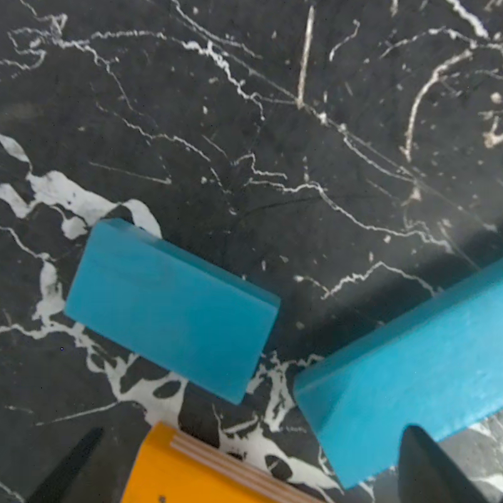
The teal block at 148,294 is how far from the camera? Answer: Roughly 12.4 centimeters from the viewpoint.
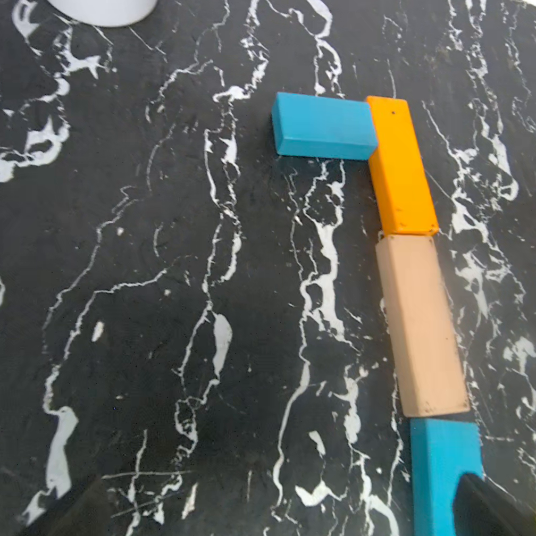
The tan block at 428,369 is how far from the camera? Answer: Roughly 17.8 centimeters from the viewpoint.
